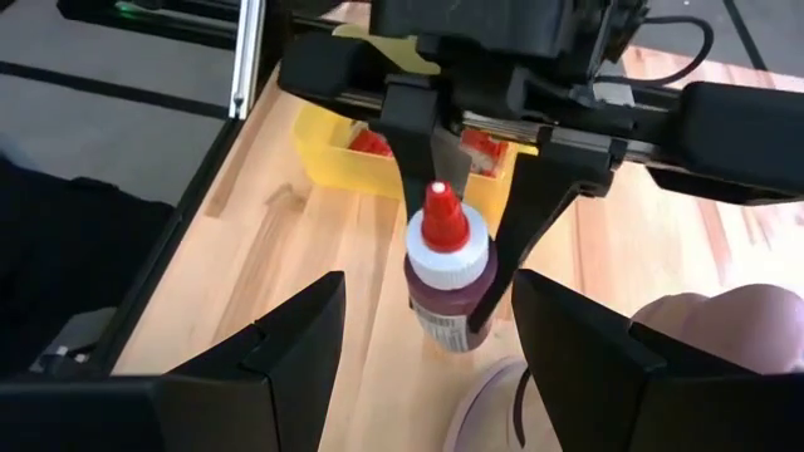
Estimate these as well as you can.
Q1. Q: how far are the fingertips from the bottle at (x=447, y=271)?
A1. 1.9 cm.

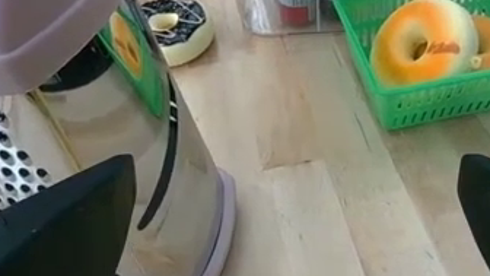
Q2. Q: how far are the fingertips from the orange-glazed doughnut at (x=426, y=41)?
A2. 26.9 cm.

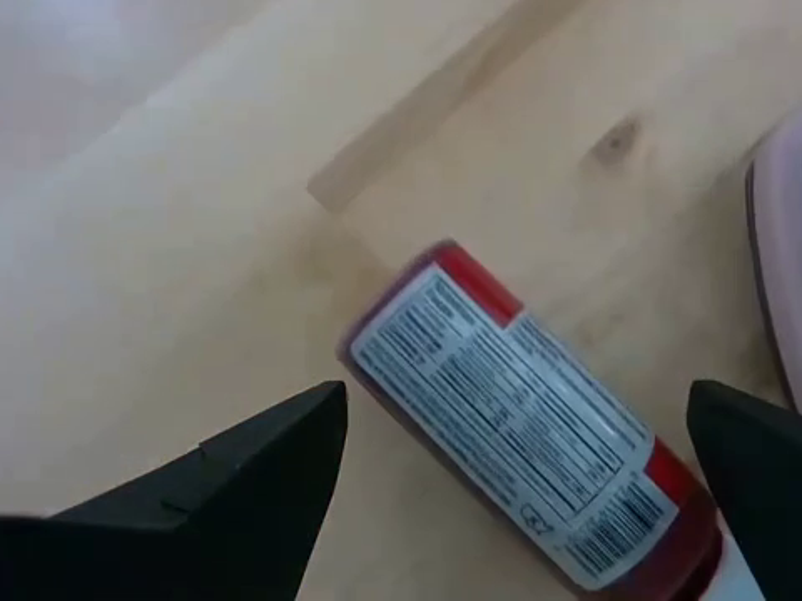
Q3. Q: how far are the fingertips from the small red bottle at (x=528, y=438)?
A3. 1.2 cm.

